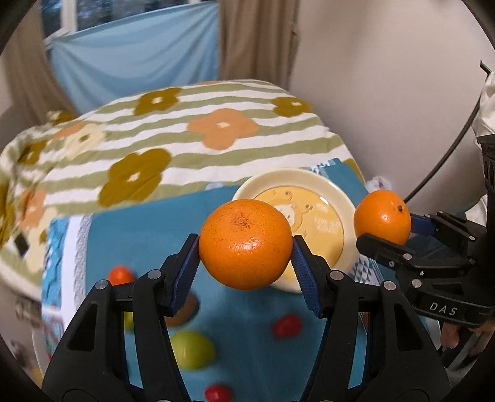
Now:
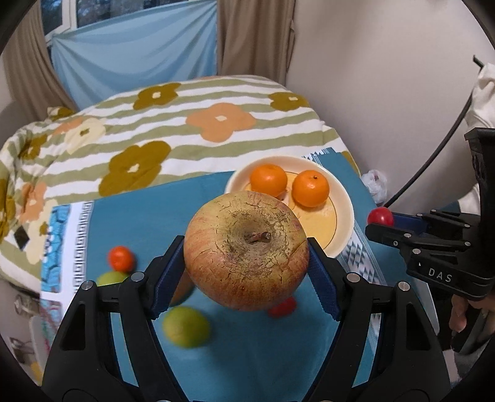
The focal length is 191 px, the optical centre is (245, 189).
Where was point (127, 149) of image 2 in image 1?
[127, 156]
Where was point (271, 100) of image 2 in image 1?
[274, 106]
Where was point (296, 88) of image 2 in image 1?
[299, 93]
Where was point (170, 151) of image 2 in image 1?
[171, 159]
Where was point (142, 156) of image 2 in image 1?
[142, 165]
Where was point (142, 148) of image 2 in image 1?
[142, 156]
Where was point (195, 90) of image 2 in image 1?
[196, 95]
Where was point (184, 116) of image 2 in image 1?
[185, 122]
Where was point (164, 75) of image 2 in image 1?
[165, 79]
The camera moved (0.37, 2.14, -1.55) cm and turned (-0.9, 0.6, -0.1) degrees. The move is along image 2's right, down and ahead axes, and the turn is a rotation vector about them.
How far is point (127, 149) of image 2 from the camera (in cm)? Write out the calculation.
In image 1: (127, 156)
Lens distortion: too large to triangulate
Depth ≈ 62.6 cm
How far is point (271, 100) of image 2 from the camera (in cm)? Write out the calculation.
In image 1: (274, 106)
Lens distortion: too large to triangulate
Depth ≈ 90.3 cm
